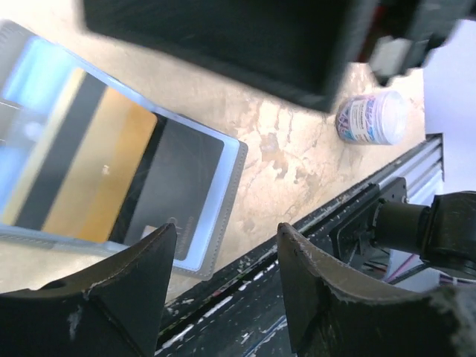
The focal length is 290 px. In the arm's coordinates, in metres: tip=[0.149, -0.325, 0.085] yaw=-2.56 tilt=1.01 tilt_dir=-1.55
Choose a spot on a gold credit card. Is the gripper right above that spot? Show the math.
Gold credit card: at (71, 186)
Going straight down, the gripper lands at: (176, 217)
Error right in the image ≈ -0.059 m
Error up in the image ≈ 0.021 m
Image right, in the arm's axes = (cos(yaw), sin(yaw)) = (cos(-2.56), sin(-2.56)) = (-0.836, -0.549)
Image up, in the arm's axes = (-sin(yaw), cos(yaw)) = (0.549, -0.836)
Move = error right * image right + error up * image up = -0.059 * (-0.836, -0.549) + 0.021 * (0.549, -0.836) = (0.061, 0.015) m
Goal = tip + move = (0.149, -0.325) + (0.061, 0.015) = (0.210, -0.310) m
Distance to move = sqrt(0.061^2 + 0.015^2) = 0.063 m
Lined up (within 0.02 m)? 0.063 >= 0.02, so no
